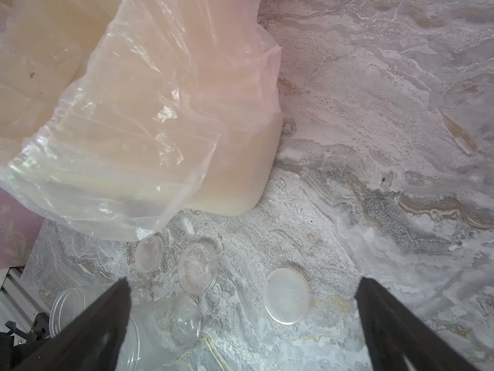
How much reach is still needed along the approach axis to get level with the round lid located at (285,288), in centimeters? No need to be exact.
Roughly 13 cm ahead of the tips.
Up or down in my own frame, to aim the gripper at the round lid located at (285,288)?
You'd move down.
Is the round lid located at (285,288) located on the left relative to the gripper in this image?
no
